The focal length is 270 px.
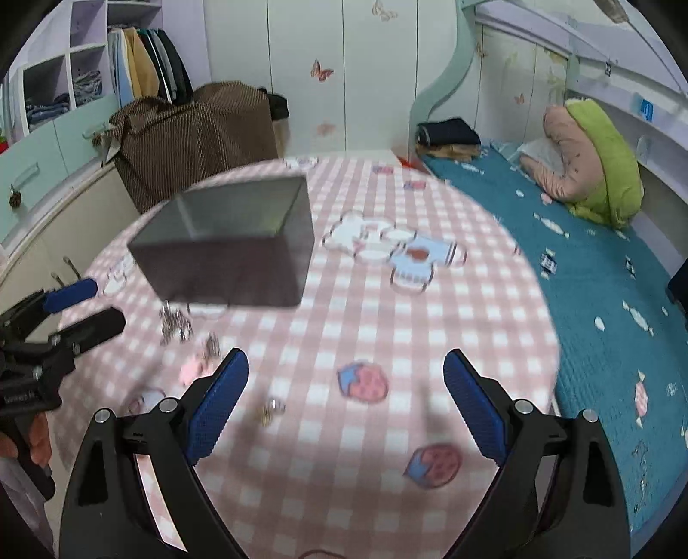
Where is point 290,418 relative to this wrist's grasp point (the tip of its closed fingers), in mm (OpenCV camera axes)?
(-32, 44, 8)

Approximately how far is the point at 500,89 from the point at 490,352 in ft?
5.634

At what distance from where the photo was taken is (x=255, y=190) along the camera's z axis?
7.94 inches

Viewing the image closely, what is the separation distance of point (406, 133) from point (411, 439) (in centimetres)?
157.8

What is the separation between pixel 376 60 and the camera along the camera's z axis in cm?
104.4

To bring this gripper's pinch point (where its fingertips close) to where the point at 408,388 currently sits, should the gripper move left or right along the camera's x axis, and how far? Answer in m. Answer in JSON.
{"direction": "right", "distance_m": 0.037}

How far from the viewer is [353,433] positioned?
5.10 inches

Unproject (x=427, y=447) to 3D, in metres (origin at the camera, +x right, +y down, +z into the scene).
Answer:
(0.046, 0.092, 0.119)

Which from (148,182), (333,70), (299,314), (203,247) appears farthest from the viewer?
(333,70)

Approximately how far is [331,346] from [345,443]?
0.217 feet

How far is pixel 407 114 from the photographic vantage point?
1.268 meters

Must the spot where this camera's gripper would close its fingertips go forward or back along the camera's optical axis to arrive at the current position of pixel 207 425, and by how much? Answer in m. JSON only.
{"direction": "back", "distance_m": 0.061}

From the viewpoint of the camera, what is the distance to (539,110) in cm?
110.1

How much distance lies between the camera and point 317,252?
24.5 centimetres

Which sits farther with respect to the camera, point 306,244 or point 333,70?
point 333,70

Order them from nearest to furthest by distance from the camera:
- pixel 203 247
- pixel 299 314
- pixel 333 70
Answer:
pixel 203 247 < pixel 299 314 < pixel 333 70

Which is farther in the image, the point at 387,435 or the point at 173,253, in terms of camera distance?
the point at 173,253

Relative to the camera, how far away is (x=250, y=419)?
0.446 ft

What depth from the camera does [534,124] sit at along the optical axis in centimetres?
118.1

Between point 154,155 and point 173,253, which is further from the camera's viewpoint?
point 154,155

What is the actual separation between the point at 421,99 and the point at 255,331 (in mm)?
1524

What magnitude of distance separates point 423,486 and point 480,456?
1.44 inches

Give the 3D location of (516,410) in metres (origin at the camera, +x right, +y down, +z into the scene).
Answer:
(0.053, 0.040, 0.061)

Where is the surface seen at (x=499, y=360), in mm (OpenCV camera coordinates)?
(105, 54, 152)

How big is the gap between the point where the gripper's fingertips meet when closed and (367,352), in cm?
4.2

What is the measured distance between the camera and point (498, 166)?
1140mm

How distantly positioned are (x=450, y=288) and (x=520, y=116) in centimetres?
175.6
